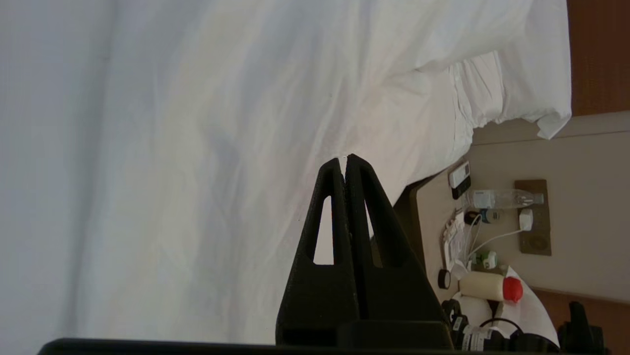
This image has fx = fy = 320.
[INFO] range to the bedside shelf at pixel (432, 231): 889 mm
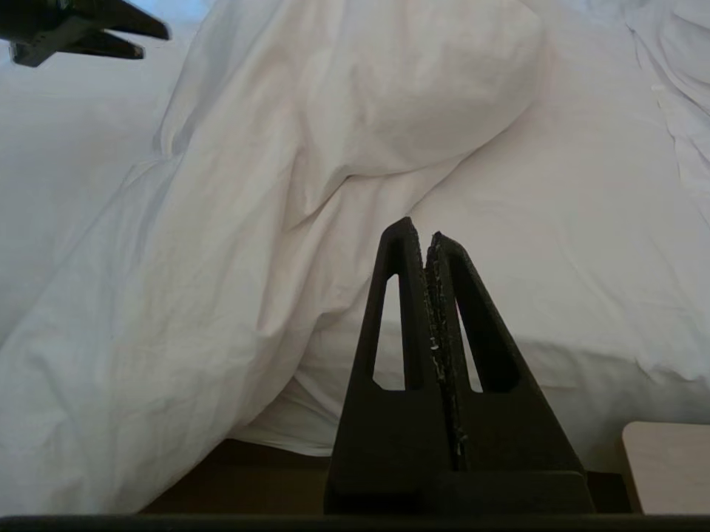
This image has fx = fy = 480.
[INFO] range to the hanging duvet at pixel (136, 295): 344 mm
